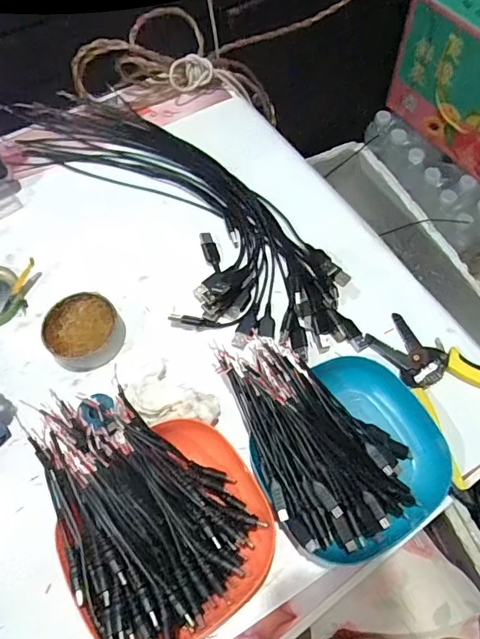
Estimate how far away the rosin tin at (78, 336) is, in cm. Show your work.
Edge pixels: (41, 332), (125, 332)
Physical size ≈ 7.6 cm
Size in the image = 125 − 41 = 84 px
Focal length ≈ 470 px
Depth = focal length × physical size / size in the image = 470 × 7.6 / 84 = 42.5 cm
